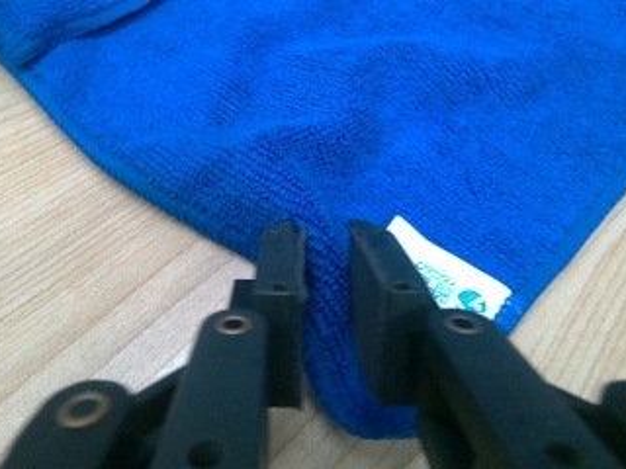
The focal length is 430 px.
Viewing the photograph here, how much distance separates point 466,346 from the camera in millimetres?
65

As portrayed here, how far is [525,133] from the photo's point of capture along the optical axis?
0.130 meters

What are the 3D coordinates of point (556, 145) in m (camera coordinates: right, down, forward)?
(0.070, -0.026, 0.128)

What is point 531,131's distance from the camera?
13.0cm

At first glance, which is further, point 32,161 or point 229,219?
point 32,161

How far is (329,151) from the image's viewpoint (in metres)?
0.114

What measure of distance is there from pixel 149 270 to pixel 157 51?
0.082m

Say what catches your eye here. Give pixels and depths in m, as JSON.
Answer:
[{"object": "small white tag", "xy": [450, 274], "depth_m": 0.101}, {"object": "cloth", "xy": [374, 108], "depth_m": 0.128}]

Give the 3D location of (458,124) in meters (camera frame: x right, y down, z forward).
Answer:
(0.043, -0.033, 0.130)

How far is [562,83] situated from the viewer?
14.6 centimetres

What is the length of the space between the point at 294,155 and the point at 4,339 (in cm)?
8.8

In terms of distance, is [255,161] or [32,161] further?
[32,161]

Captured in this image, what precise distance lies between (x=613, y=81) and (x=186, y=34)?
0.150 metres

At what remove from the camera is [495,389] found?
2.23 inches

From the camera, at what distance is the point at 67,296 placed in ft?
0.356

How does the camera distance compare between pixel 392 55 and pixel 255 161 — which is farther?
pixel 392 55

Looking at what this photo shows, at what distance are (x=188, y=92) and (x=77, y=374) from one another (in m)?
0.091

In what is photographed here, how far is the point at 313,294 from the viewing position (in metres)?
0.095
